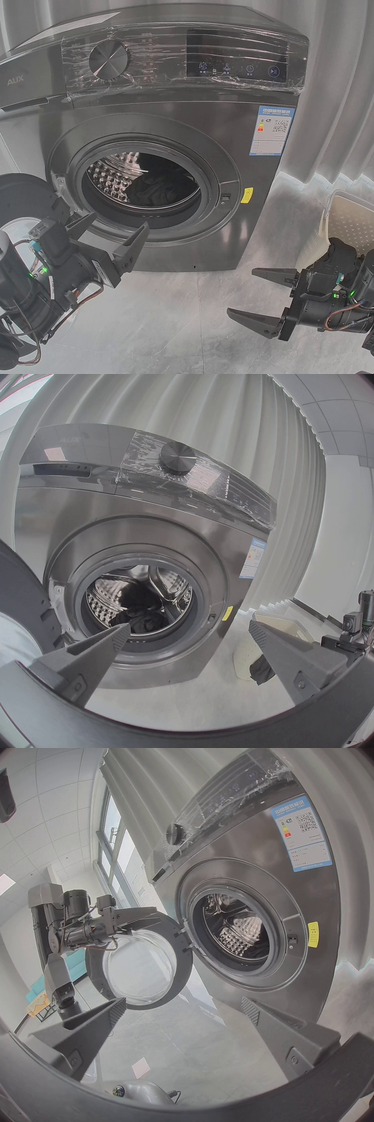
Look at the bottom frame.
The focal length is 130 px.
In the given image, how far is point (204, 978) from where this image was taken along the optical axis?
66.8cm

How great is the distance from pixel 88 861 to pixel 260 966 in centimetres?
442.9

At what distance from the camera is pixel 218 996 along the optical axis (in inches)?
26.00

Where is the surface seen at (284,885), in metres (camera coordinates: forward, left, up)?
(0.184, -0.174, 0.089)

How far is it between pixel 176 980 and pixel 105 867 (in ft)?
12.64

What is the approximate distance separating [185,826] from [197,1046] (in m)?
0.85

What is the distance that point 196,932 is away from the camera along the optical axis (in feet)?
1.65

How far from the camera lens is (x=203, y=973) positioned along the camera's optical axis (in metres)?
0.64

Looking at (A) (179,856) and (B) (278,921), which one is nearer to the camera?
(B) (278,921)

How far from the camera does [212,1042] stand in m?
0.48

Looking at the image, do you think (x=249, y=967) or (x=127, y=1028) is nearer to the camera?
(x=249, y=967)

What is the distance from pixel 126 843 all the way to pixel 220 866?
7.346ft

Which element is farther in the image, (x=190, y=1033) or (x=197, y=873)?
(x=190, y=1033)

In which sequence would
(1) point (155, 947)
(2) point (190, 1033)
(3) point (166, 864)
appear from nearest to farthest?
(3) point (166, 864), (1) point (155, 947), (2) point (190, 1033)

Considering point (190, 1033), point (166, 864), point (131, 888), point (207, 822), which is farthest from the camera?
point (131, 888)

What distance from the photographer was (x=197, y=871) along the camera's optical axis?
32.3 centimetres

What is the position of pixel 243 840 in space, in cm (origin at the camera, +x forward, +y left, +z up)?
(18.9, -10.6, 17.6)

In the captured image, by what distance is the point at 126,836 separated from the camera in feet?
5.15

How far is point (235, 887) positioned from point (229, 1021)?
2.055ft

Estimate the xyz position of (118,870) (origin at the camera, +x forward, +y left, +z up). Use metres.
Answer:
(2.344, 1.489, 1.390)

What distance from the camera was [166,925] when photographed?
494mm

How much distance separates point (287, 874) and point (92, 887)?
4445 millimetres

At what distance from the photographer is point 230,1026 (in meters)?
0.53
